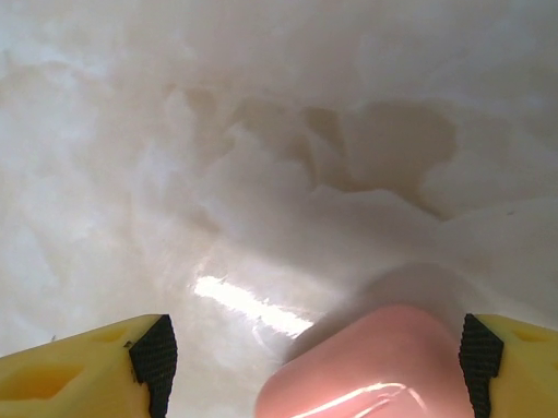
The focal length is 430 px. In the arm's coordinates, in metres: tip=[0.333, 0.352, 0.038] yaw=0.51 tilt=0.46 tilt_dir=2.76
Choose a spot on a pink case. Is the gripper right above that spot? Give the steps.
Pink case: pixel (365, 371)
Going straight down, the gripper lands at: (347, 291)
Offset right in the image ~ 0.007 m
Offset up in the image ~ -0.016 m
Image right, in the arm's axes = (cos(yaw), sin(yaw)) = (cos(0.51), sin(0.51)) = (0.873, 0.488)
Image up, in the arm's axes = (-sin(yaw), cos(yaw)) = (-0.488, 0.873)
Move = offset right * image right + offset up * image up = 0.007 * (0.873, 0.488) + (-0.016) * (-0.488, 0.873) = (0.014, -0.011) m
Target = tip + move = (0.333, 0.352) + (0.014, -0.011) = (0.347, 0.341) m
Distance to move = sqrt(0.014**2 + (-0.011)**2) = 0.018 m
Lined up (within 0.02 m)? 0.018 < 0.02, so yes
